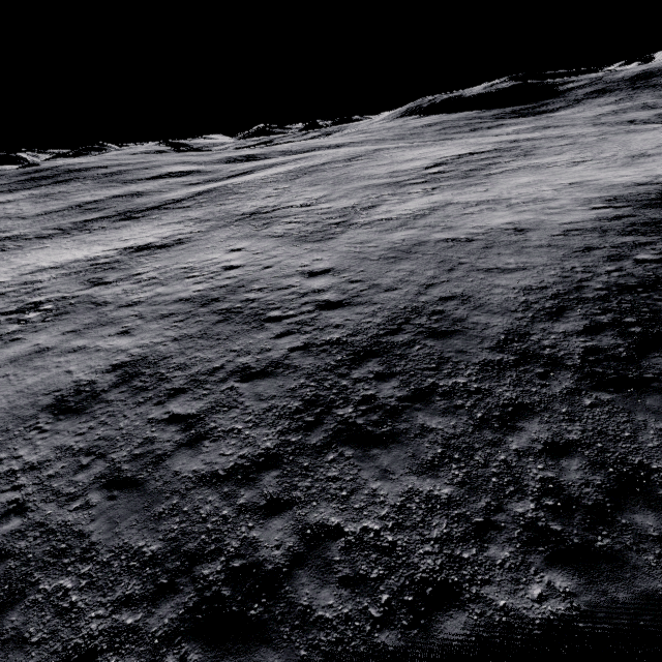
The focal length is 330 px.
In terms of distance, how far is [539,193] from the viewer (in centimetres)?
1816

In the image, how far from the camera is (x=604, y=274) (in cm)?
1064

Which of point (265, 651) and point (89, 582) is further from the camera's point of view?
point (89, 582)

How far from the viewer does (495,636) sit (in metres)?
4.82

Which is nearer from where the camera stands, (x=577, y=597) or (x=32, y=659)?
(x=577, y=597)

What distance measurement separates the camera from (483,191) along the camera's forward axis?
20359 millimetres

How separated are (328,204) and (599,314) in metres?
20.2

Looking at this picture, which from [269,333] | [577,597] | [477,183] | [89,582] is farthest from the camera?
[477,183]

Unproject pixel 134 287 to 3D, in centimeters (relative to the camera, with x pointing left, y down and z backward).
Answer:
(1076, -241, -1817)

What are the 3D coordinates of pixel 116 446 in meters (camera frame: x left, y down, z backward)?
(5.60, 3.01, -8.64)

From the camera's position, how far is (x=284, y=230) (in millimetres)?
21797

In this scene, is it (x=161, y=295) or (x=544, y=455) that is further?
(x=161, y=295)

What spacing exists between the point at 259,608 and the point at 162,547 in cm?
234

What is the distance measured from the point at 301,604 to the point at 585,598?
4.37 m

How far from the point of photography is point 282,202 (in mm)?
29562

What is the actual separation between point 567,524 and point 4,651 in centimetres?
974

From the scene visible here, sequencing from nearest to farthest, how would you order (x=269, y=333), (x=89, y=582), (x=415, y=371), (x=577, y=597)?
1. (x=577, y=597)
2. (x=89, y=582)
3. (x=415, y=371)
4. (x=269, y=333)

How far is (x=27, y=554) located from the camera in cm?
671

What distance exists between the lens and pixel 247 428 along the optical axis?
844 centimetres

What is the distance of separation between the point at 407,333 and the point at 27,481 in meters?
10.7

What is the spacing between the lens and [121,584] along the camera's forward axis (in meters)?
6.09

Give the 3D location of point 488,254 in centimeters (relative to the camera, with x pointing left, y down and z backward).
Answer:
(-628, -303, -1318)

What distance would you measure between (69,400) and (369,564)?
10.2 metres
